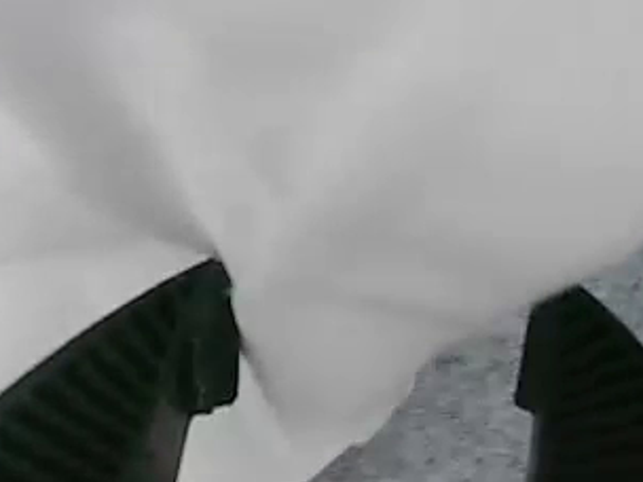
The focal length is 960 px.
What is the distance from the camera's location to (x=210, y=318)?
121 mm

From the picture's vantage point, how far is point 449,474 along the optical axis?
0.688ft

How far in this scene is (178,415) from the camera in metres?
0.114

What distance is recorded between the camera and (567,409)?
0.105m

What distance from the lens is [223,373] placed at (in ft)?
0.418

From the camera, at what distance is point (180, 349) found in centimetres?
11.5

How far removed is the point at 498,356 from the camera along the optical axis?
0.183 m

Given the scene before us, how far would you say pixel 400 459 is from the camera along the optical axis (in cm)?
20.7
